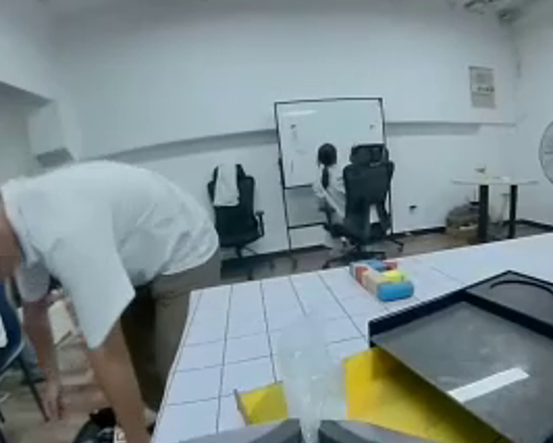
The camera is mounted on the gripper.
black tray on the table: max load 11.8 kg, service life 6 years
**what is distance between the spot at pixel (x=167, y=231) and the spot at pixel (x=431, y=75)
(in m)**
The 3D distance between the spot at pixel (x=167, y=231) and the spot at pixel (x=431, y=75) comes to 3.86 metres.

**Report the depth value at the spot at (x=414, y=396). (in m)**
The depth of the spot at (x=414, y=396) is 0.27 metres.

**How far would I have to move to get from the spot at (x=502, y=360) to the spot at (x=414, y=396) in a straight line, in m?**
The estimated distance from the spot at (x=414, y=396) to the spot at (x=502, y=360) is 0.10 metres.

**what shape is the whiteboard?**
rectangular

**Find the distance between the spot at (x=502, y=360) and the camera. (in m)**
The distance from the camera to the spot at (x=502, y=360) is 0.22 metres.

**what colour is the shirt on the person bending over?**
white

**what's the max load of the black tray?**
11.8 kg

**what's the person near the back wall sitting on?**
a black office chair

